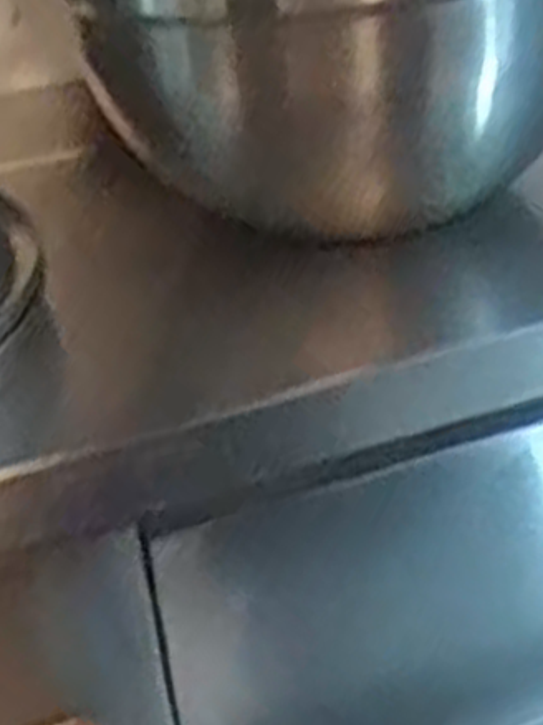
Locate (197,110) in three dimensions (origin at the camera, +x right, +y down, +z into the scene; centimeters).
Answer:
(-3.0, -10.3, 54.0)

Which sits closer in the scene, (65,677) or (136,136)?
(136,136)

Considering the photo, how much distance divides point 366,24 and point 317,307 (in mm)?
141

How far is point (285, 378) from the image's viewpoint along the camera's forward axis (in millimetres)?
626

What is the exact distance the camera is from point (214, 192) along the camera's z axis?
22.43 inches

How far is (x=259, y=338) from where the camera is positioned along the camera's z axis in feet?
2.039

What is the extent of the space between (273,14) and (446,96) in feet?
0.289

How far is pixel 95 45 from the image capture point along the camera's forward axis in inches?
21.65

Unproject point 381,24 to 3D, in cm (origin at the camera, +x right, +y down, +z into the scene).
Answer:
(4.3, -13.1, 51.2)

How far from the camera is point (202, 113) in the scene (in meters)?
0.541

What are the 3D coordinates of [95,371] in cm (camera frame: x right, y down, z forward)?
(-8.8, 0.5, 65.6)

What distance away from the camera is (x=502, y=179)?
612 mm

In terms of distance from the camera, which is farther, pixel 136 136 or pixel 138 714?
pixel 138 714

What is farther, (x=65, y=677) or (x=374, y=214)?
(x=65, y=677)

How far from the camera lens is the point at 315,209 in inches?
22.63

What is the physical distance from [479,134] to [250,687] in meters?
0.430

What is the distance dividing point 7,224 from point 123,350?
99mm

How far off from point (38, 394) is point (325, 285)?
0.457 ft

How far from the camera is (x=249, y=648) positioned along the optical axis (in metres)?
0.845

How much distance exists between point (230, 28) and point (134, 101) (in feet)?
0.202

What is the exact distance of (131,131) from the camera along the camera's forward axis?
573 mm
